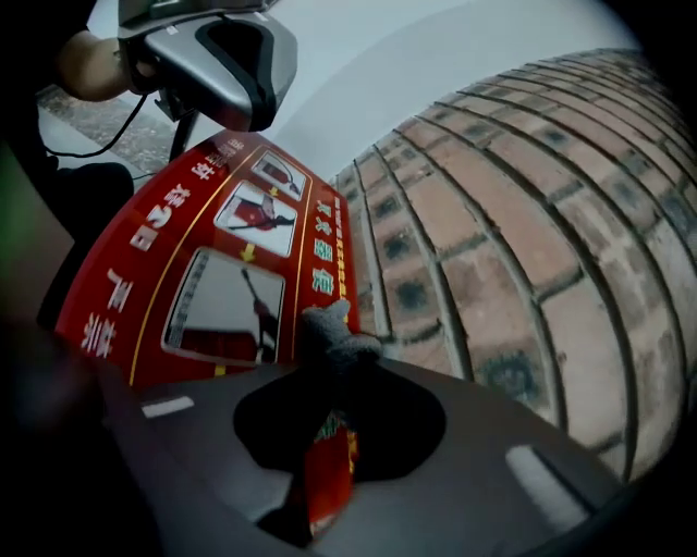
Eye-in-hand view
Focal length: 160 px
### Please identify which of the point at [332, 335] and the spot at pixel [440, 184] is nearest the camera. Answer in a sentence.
Looking at the point at [332, 335] and the spot at pixel [440, 184], what sits nearer the lens is the point at [332, 335].

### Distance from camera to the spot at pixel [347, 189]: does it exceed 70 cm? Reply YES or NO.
NO

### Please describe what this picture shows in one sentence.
A wide-angle view from a gripper shows a red panel with Chinese text and instructional pictures beside a brick wall, with a grey device and part of a person's arm at the upper left.

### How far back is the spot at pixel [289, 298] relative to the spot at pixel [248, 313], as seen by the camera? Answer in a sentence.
The spot at pixel [289, 298] is more remote from the camera than the spot at pixel [248, 313] by 2.4 cm.

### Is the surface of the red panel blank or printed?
Printed with text and pictures

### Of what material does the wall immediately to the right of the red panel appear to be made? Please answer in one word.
Brick

